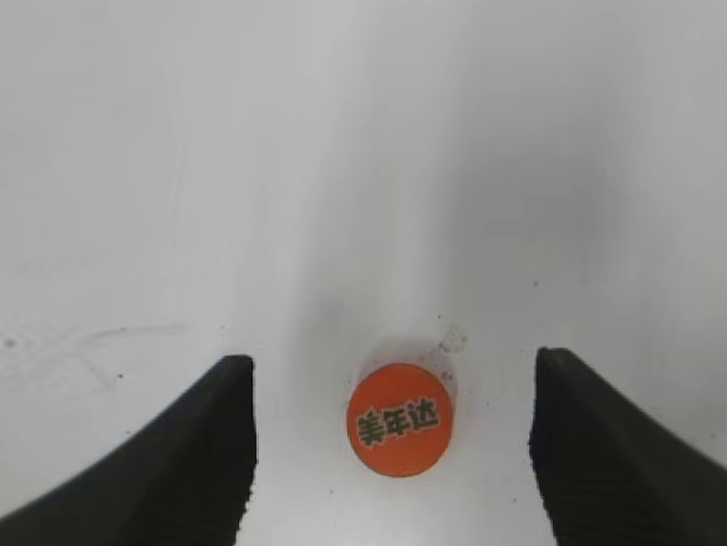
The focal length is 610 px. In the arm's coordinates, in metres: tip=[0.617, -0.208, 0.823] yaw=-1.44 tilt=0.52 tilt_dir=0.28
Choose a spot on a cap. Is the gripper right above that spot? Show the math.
Cap: at (396, 420)
Going straight down, the gripper lands at: (404, 384)
Offset right in the picture ≈ -0.001 m
Offset up in the picture ≈ -0.009 m
Picture right, in the arm's axes = (cos(yaw), sin(yaw)) = (cos(-1.44), sin(-1.44)) = (0.130, -0.991)
Picture up, in the arm's axes = (-sin(yaw), cos(yaw)) = (0.991, 0.130)
Move = offset right × picture right + offset up × picture up = -0.001 × (0.130, -0.991) + (-0.009) × (0.991, 0.130) = (-0.009, 0.000) m
Goal = tip + move = (0.617, -0.208) + (-0.009, 0.000) = (0.608, -0.208) m
Distance to move = √((-0.009)² + 0.000²) = 0.009 m
Lined up (within 0.02 m)? 0.009 < 0.02, so yes
